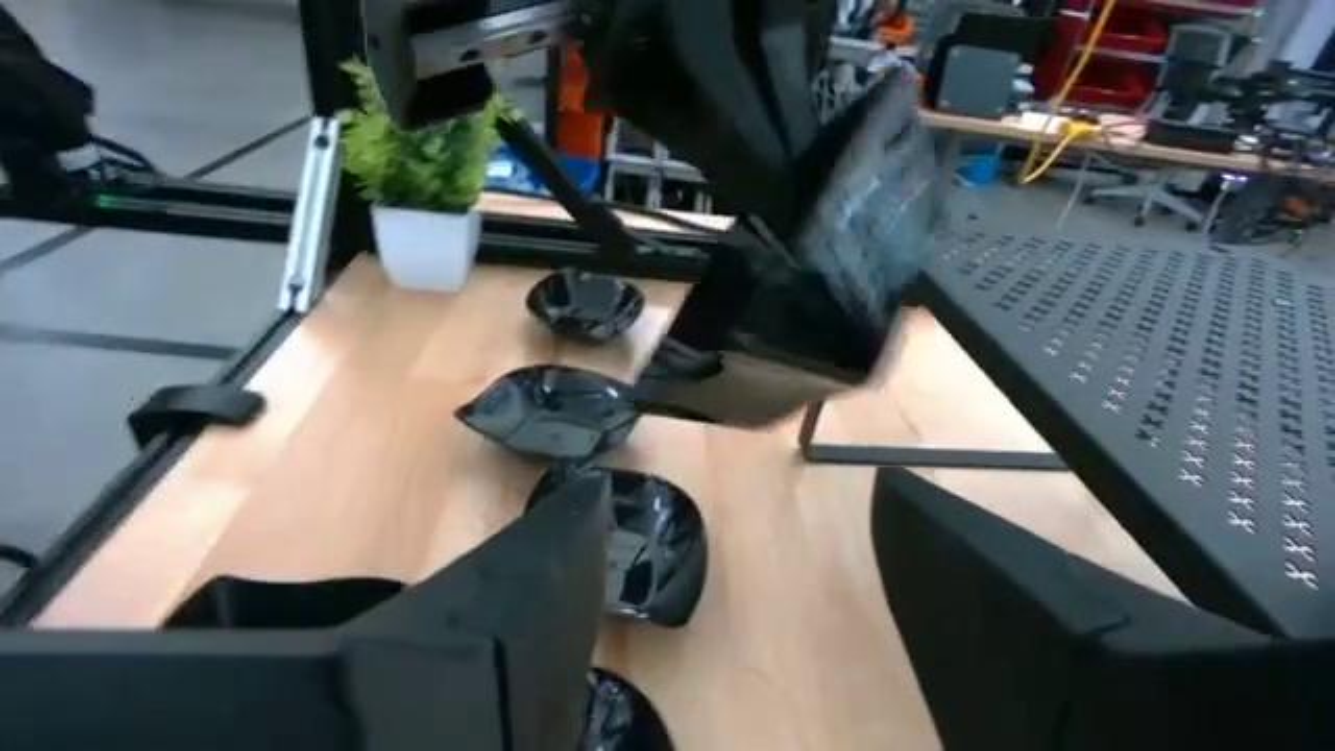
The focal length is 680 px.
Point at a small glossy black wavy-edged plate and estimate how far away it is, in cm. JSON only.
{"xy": [553, 409], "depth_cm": 37.8}
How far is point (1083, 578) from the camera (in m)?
0.068
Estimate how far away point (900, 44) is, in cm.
197.9
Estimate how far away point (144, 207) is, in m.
0.549
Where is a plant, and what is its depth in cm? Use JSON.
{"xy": [414, 167], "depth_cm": 45.9}
